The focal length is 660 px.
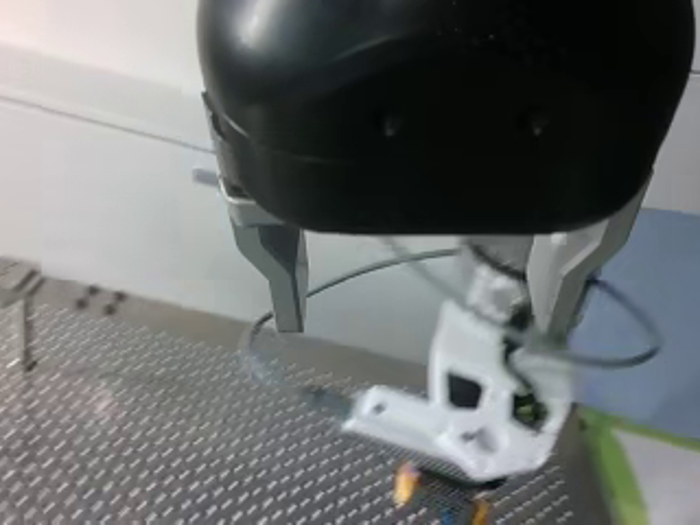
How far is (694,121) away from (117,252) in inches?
42.40

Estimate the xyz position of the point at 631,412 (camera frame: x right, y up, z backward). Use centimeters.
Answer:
(33.6, -17.9, -78.1)

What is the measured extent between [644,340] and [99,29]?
99.7 centimetres

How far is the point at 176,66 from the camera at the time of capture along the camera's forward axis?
1.18 m

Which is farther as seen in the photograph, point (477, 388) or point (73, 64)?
point (73, 64)

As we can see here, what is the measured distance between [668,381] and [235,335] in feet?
1.79

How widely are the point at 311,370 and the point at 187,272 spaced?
563 mm

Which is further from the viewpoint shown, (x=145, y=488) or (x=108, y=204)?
(x=108, y=204)

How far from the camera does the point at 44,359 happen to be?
2.043 feet

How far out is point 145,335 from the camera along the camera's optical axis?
0.69 meters

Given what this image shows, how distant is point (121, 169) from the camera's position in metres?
1.15

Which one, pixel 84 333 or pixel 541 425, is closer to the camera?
pixel 541 425

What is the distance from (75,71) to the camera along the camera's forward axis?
1226 mm

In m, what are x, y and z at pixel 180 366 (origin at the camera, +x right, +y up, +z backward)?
(-0.167, -0.103, -0.659)

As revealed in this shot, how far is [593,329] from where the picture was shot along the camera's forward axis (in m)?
0.90

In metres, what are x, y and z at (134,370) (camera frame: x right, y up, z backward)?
(-0.204, -0.103, -0.637)

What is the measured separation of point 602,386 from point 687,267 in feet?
1.10

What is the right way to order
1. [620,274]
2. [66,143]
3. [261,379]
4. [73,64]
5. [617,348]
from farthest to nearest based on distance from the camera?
[73,64] → [66,143] → [620,274] → [617,348] → [261,379]

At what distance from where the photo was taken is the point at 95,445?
54.4 centimetres

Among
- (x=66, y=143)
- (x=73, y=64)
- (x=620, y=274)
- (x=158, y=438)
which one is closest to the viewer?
(x=158, y=438)

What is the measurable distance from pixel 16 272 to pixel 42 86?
728 millimetres

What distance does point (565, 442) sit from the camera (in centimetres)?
69.3

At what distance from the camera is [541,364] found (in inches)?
12.87
